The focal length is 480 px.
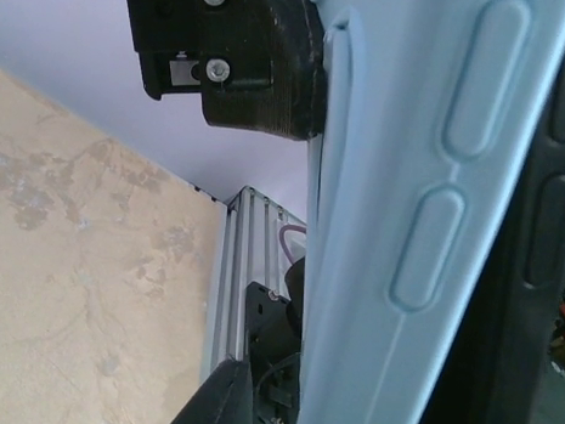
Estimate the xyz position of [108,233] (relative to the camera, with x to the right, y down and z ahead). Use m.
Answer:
(-0.184, 0.023, 0.503)

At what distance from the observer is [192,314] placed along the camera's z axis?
0.50 metres

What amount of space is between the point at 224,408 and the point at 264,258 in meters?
0.61

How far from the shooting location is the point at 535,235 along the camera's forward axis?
0.04 meters

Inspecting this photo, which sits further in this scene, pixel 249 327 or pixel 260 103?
pixel 249 327

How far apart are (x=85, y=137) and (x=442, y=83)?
0.62m

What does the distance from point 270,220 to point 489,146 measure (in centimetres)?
72.7

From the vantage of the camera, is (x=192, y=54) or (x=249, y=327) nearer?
(x=192, y=54)

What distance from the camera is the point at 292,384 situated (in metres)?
0.51

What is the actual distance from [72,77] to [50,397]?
1.491 feet

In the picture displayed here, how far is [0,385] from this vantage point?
32.9 centimetres

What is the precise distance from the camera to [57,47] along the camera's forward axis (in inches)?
24.66

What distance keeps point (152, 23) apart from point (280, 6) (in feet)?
0.24

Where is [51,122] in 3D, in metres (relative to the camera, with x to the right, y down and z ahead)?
(-0.277, -0.108, 0.570)

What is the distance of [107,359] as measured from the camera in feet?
1.31

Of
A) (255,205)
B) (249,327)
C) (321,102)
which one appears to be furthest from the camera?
(255,205)

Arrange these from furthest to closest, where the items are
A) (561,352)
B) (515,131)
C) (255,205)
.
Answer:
(561,352)
(255,205)
(515,131)

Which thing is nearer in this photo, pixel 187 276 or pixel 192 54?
pixel 192 54

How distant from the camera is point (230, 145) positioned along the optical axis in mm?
735

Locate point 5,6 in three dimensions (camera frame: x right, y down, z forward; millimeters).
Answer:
(-349, -258, 597)

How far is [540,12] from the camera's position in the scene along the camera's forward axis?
35 millimetres

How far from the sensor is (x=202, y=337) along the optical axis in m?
0.49

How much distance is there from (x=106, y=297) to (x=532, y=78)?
17.97 inches
